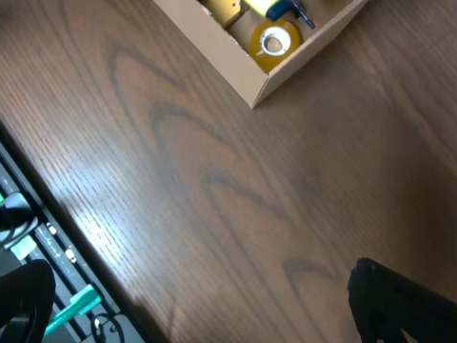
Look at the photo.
Along the tool's pointing axis, how far past the tip is the tape roll located at <277, 38>, in mm? A rough figure will do.
Answer:
316
Which way should you move, and how far in each direction, so you point directly at the box located at <253, 82>, in mm? A rough figure will do. Use signs: + is left and up.
Answer:
(-52, 25)
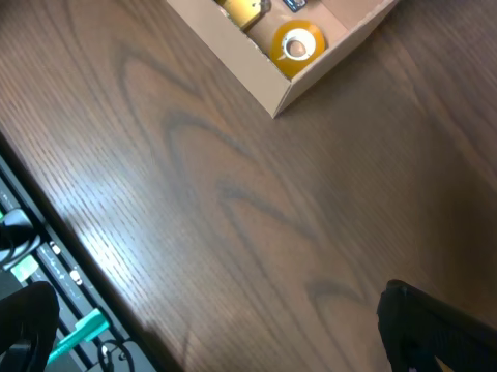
Along the tool's pointing axis, how far past the tip is the box located at <346, 19>, in mm? A rough figure will do.
Answer:
342
Which way should you move, and how far in each direction, so you point directly at the box located at <346, 19>, in mm? A rough figure will do. Count left and up as positive.
Answer:
(-145, 85)
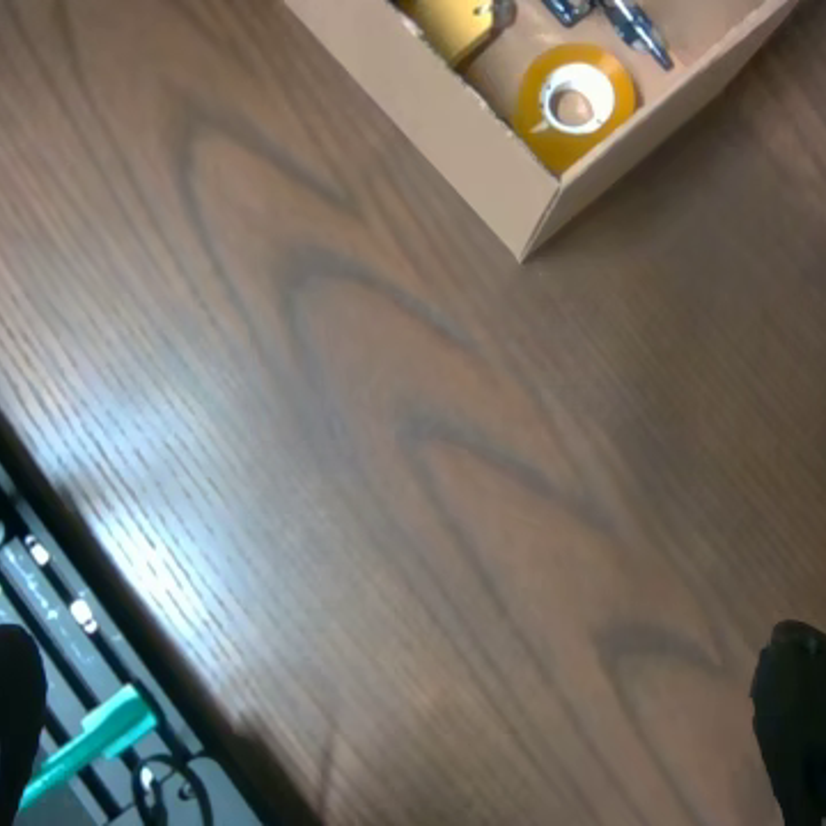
Along the tool's pointing axis, how far past the tip is the box located at <448, 106>, in mm? A rough figure will do.
Answer:
243
Which way should you move, and how far in each direction, so you point directly at the tape roll located at <581, 99>, in mm? A rough figure will do. Count left and up as positive.
Answer:
(-91, 59)
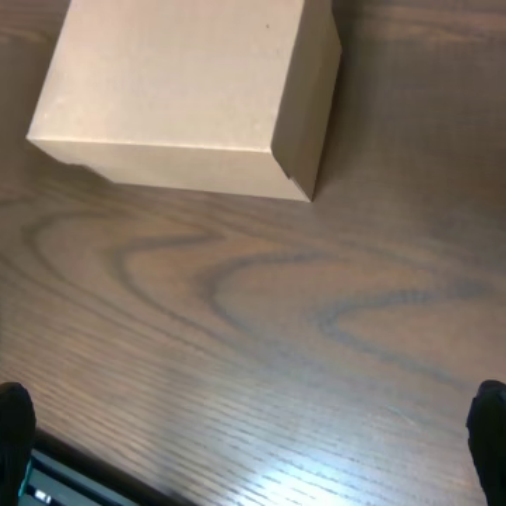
Along the tool's pointing axis, how far past the tip is the box located at <187, 96>, in mm? A rough figure will do.
Answer:
230
Which way should you move, and how far in each direction, so you point directly at the box located at <187, 96>, in mm? A rough figure will do. Count left and up as positive.
Answer:
(37, 41)
